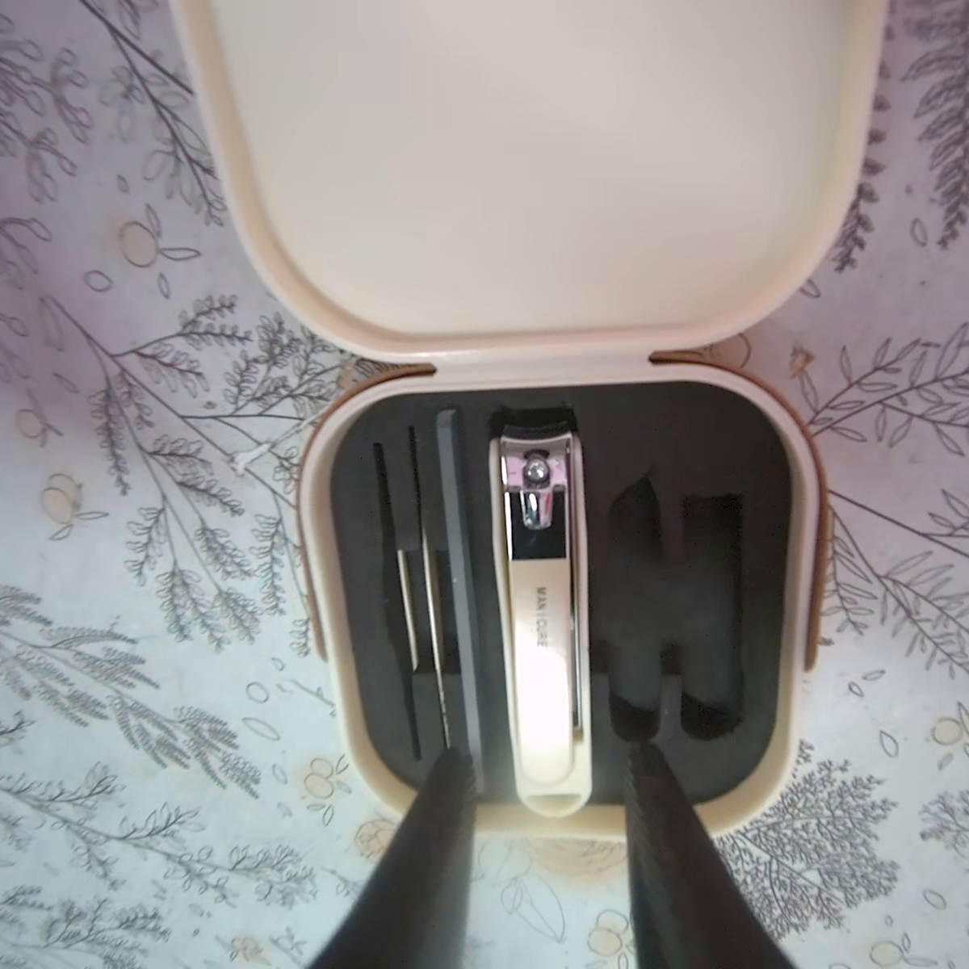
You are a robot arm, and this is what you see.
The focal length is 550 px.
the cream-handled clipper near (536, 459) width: 0.7 inches
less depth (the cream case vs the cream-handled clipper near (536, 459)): The cream case
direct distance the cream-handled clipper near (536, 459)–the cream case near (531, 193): 1.8 inches
